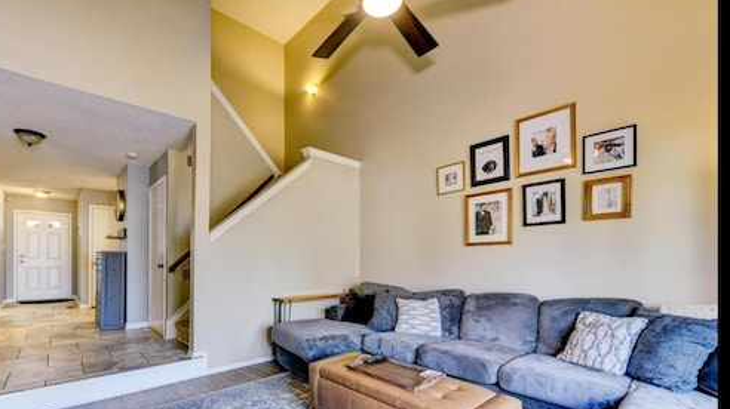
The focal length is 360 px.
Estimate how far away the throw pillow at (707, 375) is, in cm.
197.1
